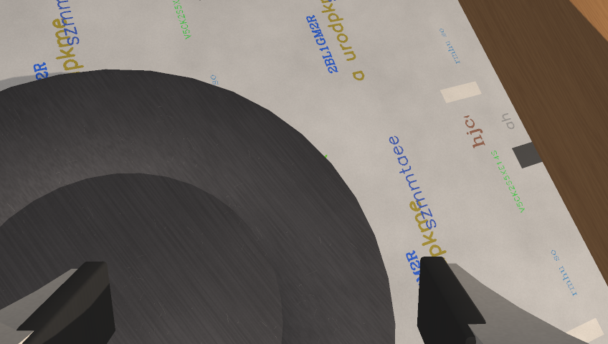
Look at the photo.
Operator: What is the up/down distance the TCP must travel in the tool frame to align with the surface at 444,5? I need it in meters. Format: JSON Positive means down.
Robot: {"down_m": -0.087}
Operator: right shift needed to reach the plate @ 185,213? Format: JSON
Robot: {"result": false}
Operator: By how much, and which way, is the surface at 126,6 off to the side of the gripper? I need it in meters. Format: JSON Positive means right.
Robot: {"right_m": -0.093}
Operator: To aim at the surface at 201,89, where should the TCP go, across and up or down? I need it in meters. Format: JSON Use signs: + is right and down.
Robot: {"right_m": -0.045, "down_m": -0.037}
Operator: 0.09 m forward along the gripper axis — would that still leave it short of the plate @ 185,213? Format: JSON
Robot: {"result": true}
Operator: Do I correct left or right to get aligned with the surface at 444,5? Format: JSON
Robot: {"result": "right"}
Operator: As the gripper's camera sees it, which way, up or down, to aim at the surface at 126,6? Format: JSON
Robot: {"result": "up"}
